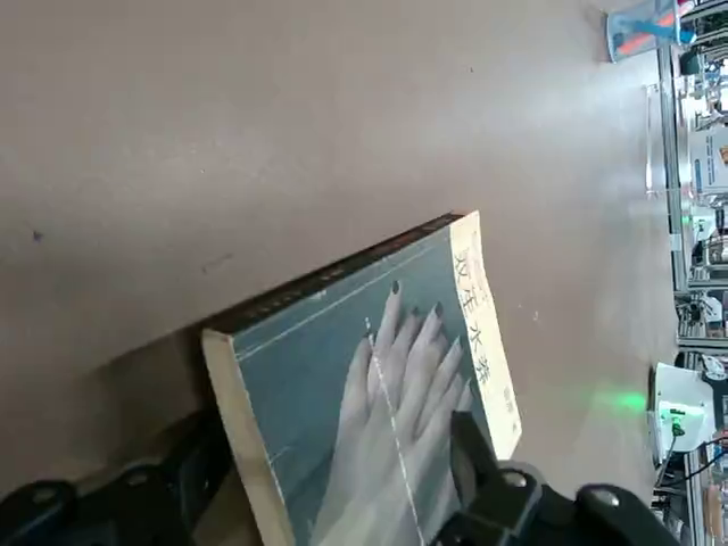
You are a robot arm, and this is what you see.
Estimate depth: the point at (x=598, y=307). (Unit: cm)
61.8 centimeters.
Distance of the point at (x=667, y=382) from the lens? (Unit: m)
1.000 meters.
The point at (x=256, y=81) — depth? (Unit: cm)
17.2 centimeters.
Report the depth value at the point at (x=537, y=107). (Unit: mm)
439 millimeters.
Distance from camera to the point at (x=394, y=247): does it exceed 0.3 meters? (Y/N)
N.
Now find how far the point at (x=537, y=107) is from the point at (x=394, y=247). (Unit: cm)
31.6 centimeters.
